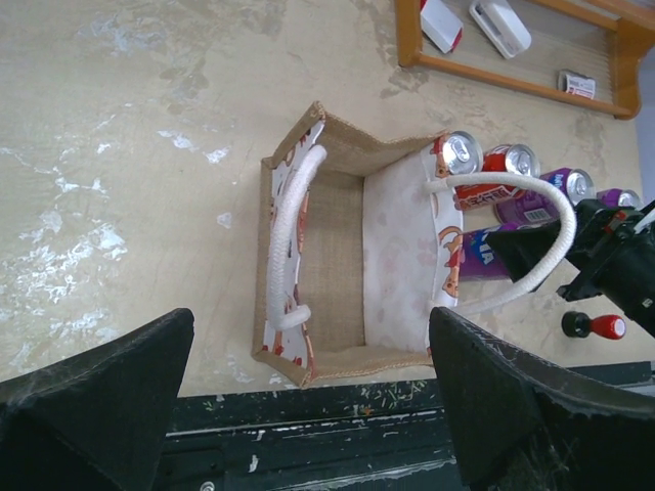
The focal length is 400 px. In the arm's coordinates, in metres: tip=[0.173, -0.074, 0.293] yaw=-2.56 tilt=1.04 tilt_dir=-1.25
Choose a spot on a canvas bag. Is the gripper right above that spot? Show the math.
Canvas bag: pixel (369, 256)
Going straight down, the gripper lands at: (209, 312)
Gap right in the image ≈ 0.176 m
Gap up in the image ≈ 0.065 m
Image right, in the arm's axes = (cos(yaw), sin(yaw)) = (cos(-2.56), sin(-2.56)) = (-0.836, -0.549)
Image up, in the arm's axes = (-sin(yaw), cos(yaw)) = (0.549, -0.836)
Move = gap right × image right + gap up × image up = 0.176 × (-0.836, -0.549) + 0.065 × (0.549, -0.836) = (-0.111, -0.151) m
New position = tip + move = (0.173, -0.074) + (-0.111, -0.151) = (0.062, -0.225) m
Distance to move = √((-0.111)² + (-0.151)²) = 0.187 m
Lined up (within 0.02 m)? 0.187 ≥ 0.02, so no
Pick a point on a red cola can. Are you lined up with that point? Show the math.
Red cola can: pixel (517, 159)
Going straight down, the gripper lands at: (209, 312)
Gap right in the image ≈ 0.313 m
Gap up in the image ≈ 0.172 m
Image right, in the arm's axes = (cos(yaw), sin(yaw)) = (cos(-2.56), sin(-2.56)) = (-0.836, -0.549)
Image up, in the arm's axes = (-sin(yaw), cos(yaw)) = (0.549, -0.836)
Move = gap right × image right + gap up × image up = 0.313 × (-0.836, -0.549) + 0.172 × (0.549, -0.836) = (-0.167, -0.316) m
New position = tip + move = (0.173, -0.074) + (-0.167, -0.316) = (0.006, -0.390) m
Distance to move = √((-0.167)² + (-0.316)²) = 0.357 m
Lined up (within 0.02 m)? 0.357 ≥ 0.02, so no
